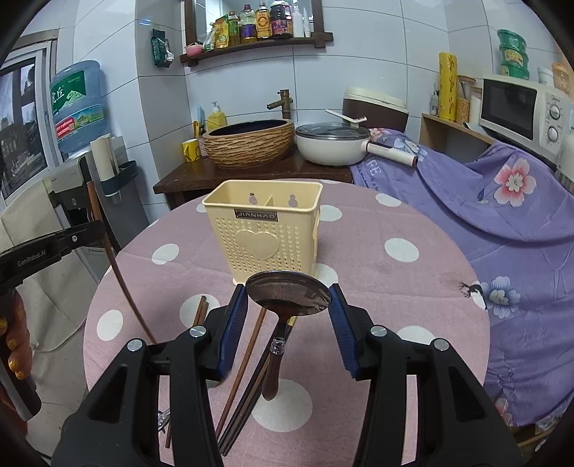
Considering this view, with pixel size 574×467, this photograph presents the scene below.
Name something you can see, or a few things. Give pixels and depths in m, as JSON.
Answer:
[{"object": "caddy", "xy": [264, 230], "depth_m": 0.259}, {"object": "spoon", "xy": [289, 293], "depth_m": 0.113}]

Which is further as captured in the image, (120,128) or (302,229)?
(120,128)

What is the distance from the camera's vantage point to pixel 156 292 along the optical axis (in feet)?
1.115

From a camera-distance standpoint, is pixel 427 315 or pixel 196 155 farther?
pixel 196 155

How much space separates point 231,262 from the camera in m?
0.319

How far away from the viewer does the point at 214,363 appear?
0.065 metres

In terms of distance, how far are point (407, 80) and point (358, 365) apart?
1.283 meters

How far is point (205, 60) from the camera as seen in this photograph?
0.848 m

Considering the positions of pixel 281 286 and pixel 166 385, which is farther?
pixel 166 385

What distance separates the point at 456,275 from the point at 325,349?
10.86 inches

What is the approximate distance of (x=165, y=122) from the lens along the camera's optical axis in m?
0.834

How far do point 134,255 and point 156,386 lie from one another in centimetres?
48.2

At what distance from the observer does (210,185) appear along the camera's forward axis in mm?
772

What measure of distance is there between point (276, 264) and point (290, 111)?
2.958ft

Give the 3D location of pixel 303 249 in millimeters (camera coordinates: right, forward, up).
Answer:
(20, 263, -21)

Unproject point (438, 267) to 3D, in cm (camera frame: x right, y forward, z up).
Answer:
(27.9, 33.1, -6.6)

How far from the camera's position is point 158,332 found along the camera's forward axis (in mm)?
273

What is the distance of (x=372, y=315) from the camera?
28.0cm
